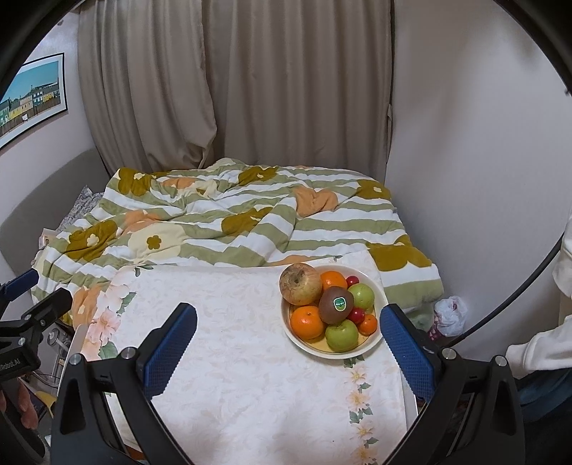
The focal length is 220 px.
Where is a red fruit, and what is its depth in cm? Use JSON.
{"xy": [356, 315], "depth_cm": 33.1}
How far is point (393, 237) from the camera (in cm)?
79.1
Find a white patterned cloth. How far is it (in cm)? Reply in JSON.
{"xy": [245, 397], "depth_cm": 27.5}
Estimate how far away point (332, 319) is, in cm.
31.5
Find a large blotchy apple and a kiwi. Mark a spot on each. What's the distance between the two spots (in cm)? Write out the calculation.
Large blotchy apple: at (300, 283), depth: about 34.5 cm
Kiwi: at (336, 302), depth: about 31.6 cm
Difference in the image plane: about 5.8 cm
Depth difference = 34.5 - 31.6 = 2.9 cm
Total distance = sqrt(difference in the image plane^2 + depth difference^2) = sqrt(5.8^2 + 2.9^2) = 6.5 cm
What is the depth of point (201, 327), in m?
0.369
